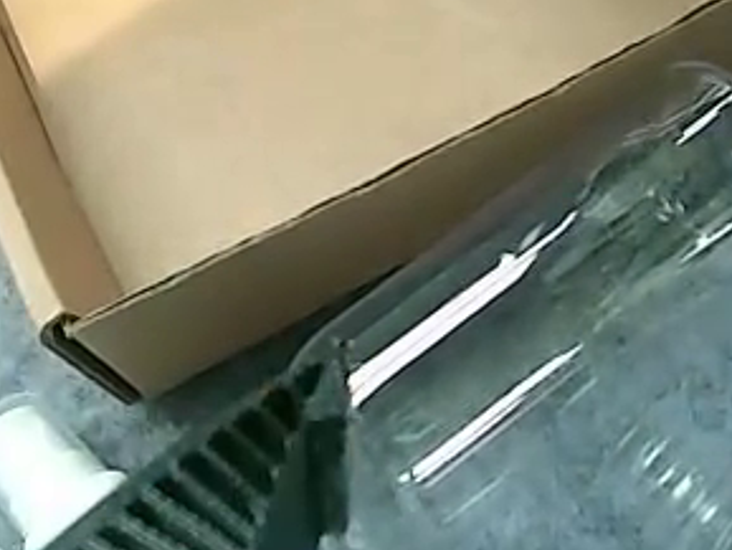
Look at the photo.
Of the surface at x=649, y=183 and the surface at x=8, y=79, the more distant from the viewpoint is the surface at x=8, y=79.
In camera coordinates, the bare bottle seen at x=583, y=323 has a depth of 0.211 meters.
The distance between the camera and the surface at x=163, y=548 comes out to 0.102 meters.
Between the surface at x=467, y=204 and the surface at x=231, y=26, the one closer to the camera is the surface at x=467, y=204.
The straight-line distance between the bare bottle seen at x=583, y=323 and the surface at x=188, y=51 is 0.105 meters.
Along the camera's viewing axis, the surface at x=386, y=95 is 0.236 meters out.
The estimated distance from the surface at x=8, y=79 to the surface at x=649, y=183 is 0.134 meters.
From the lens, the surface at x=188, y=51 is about 0.250 meters away.
